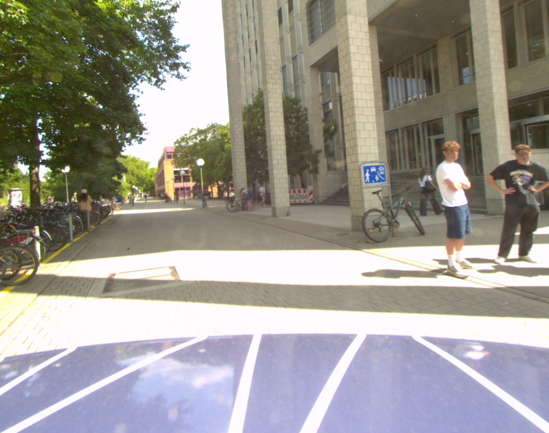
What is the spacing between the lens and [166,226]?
1332 centimetres

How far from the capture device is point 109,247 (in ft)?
28.3

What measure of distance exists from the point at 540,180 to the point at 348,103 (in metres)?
4.30

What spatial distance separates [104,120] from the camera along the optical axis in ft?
32.9

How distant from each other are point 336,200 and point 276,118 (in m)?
8.05

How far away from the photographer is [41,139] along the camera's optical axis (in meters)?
11.8

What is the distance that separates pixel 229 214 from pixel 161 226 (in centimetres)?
486

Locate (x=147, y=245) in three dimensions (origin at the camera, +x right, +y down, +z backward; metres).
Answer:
(-3.65, 0.80, -8.84)

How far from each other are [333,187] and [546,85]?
1108cm

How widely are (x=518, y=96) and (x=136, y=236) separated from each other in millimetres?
17117

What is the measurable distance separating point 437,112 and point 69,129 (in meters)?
18.4

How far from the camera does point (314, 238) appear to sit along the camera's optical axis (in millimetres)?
8601

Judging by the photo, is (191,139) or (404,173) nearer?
(404,173)

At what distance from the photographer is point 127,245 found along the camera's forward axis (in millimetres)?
8870

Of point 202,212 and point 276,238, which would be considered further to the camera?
point 202,212

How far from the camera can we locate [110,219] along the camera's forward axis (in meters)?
18.4

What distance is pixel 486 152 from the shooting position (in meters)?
10.2

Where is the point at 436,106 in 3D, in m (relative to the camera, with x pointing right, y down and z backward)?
(9.22, -6.28, -17.46)

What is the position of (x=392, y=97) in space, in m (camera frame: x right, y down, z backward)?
(8.08, -8.15, -20.76)

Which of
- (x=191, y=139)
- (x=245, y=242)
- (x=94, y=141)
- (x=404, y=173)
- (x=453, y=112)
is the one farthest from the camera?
(x=191, y=139)

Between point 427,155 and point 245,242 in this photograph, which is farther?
point 427,155

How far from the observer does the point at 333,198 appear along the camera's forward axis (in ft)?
64.4

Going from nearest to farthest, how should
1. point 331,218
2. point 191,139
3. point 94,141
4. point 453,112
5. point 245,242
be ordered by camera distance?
point 245,242
point 94,141
point 331,218
point 453,112
point 191,139
